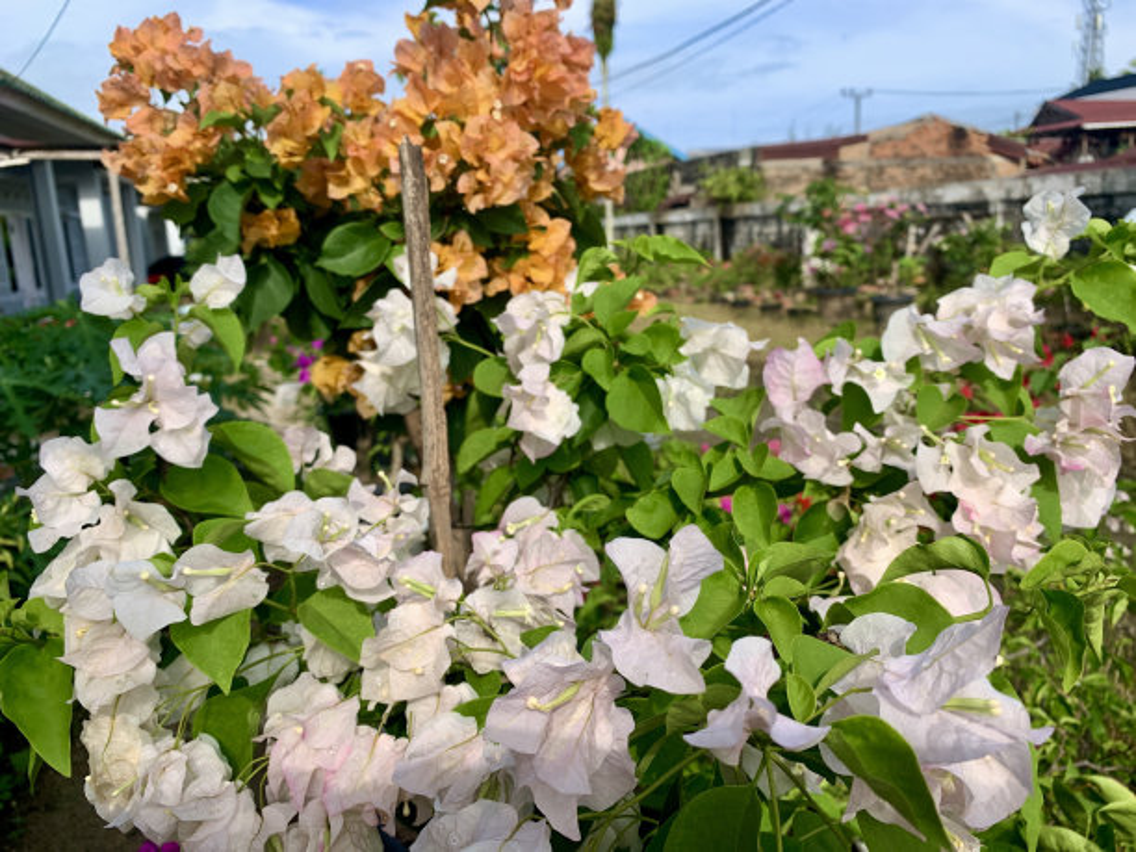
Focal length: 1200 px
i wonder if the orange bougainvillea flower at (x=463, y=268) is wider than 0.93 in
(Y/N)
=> Y
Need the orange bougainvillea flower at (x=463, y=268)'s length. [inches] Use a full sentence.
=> The maximum extent of the orange bougainvillea flower at (x=463, y=268) is roughly 2.4 in.
